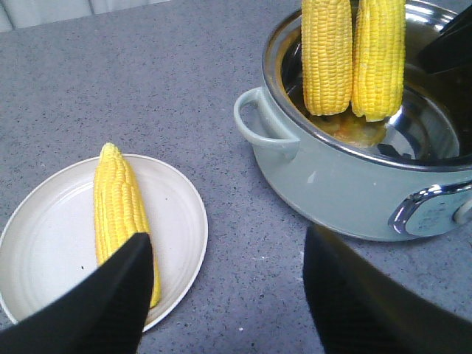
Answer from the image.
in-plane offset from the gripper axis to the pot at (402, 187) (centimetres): 14 to the right, 5 down
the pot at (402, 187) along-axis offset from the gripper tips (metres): 0.15
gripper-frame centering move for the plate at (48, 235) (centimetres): 18 to the left, 14 down
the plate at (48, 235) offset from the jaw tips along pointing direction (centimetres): 22
